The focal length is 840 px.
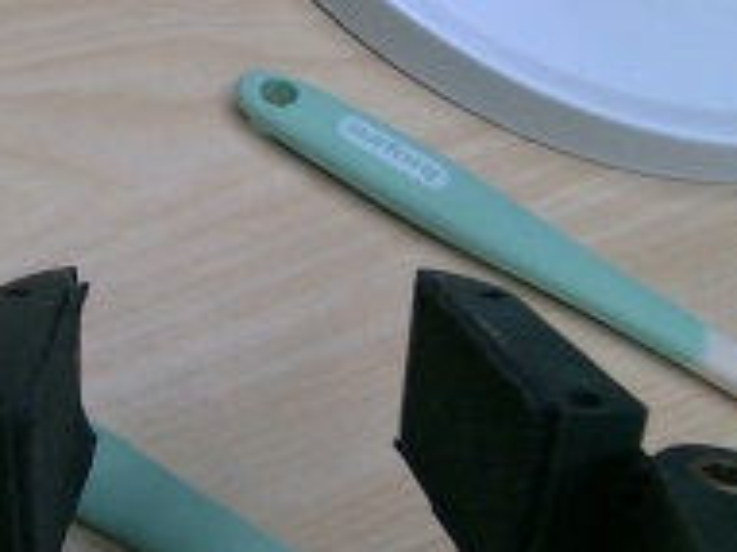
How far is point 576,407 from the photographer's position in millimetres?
82

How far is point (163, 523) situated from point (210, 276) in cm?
4.9

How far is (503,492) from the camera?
88 mm

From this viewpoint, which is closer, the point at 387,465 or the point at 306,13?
the point at 387,465

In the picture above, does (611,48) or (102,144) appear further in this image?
(611,48)

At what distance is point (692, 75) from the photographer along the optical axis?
0.719 ft

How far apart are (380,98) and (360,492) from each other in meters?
0.092

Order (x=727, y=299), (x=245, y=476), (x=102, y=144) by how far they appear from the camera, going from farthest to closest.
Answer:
(x=727, y=299) > (x=102, y=144) > (x=245, y=476)

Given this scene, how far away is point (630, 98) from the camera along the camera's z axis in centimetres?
20.5

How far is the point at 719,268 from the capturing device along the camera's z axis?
20.2cm

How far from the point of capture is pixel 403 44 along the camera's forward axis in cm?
19.7

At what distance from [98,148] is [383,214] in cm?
5.9

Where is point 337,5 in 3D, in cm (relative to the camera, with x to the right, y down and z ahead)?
(-0.8, -6.2, 20.0)

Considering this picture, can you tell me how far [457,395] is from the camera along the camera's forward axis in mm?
98

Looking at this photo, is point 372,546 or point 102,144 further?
point 102,144

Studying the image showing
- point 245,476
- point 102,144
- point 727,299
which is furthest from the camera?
point 727,299

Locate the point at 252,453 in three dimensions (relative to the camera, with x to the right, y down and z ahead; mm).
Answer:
(-19, 30, 138)

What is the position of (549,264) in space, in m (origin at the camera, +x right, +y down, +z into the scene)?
(0.034, -0.002, 0.176)

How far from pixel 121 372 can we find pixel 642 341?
103 mm

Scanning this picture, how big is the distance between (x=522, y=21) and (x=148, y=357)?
12.2cm

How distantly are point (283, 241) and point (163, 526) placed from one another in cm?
6.3

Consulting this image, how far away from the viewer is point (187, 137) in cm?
16.9

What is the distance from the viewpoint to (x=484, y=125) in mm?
201
